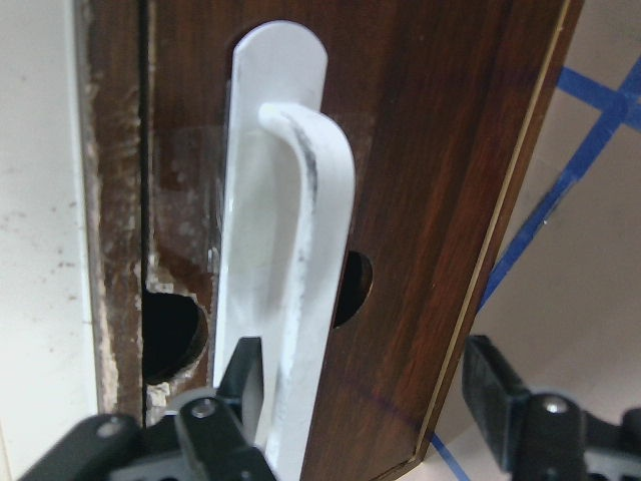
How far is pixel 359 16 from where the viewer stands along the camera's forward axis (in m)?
0.142

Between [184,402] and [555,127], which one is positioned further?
[555,127]

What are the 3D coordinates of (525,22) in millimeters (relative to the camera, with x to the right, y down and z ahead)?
(81, -89, 192)

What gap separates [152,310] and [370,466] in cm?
19.7

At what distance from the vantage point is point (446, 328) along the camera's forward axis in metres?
0.266

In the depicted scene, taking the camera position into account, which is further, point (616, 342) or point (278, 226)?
point (616, 342)

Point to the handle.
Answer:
[289,230]

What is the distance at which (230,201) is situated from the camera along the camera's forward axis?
138 mm

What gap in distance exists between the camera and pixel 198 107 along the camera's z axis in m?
0.125

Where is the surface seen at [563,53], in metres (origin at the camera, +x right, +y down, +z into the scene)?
(0.108, -0.085, 0.215)

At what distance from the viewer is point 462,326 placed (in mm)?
275

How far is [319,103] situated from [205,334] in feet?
0.285

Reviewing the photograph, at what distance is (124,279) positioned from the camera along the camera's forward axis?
0.442ft

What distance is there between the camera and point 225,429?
0.095 m

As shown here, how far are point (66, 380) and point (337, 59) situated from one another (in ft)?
0.429

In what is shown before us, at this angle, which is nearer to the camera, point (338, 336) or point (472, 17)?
point (472, 17)

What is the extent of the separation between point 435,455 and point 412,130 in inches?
9.56

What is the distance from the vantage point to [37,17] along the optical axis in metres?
0.104
